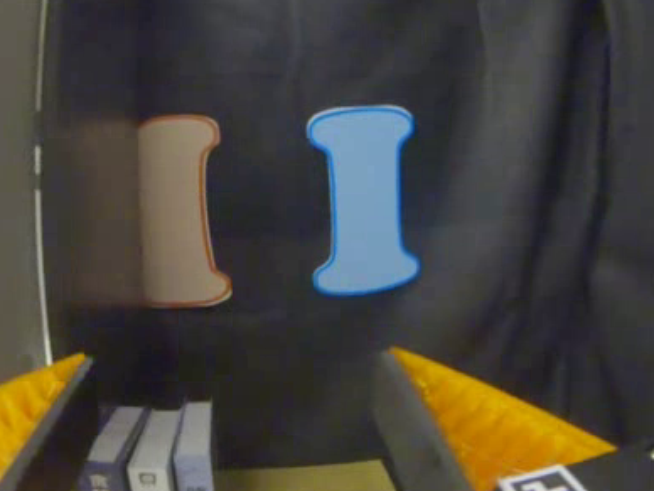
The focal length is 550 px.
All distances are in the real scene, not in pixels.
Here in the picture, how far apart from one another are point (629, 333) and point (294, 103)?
28.03 inches

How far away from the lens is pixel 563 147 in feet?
2.715

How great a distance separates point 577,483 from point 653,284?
0.850m

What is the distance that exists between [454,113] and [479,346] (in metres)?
0.437

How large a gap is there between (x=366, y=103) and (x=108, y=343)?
0.521m

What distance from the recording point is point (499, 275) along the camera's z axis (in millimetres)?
858

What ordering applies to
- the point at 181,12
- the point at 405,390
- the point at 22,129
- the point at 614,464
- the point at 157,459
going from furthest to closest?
the point at 181,12 > the point at 157,459 > the point at 22,129 > the point at 405,390 > the point at 614,464

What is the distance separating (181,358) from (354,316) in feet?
0.903

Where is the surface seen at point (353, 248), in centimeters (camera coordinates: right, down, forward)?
(4.0, 0.7, 81.6)

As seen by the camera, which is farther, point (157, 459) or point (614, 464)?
point (157, 459)

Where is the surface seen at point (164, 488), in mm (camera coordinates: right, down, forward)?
(-140, 274, 460)

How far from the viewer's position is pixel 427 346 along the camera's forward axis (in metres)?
0.871

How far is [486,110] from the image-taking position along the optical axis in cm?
80.7

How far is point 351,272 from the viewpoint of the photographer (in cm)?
82.3

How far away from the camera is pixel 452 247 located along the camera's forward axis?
0.845 metres

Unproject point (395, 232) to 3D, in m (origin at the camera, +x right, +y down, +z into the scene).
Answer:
(0.105, -0.021, 0.822)

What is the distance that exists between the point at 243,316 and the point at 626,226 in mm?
642

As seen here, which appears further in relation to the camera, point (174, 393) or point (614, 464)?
point (174, 393)

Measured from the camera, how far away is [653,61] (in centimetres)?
71.3

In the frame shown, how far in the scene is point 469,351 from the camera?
88.5 centimetres

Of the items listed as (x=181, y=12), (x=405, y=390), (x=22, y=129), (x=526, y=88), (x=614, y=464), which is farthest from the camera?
(x=526, y=88)

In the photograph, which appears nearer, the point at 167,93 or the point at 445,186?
the point at 167,93

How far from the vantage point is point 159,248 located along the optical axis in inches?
29.71
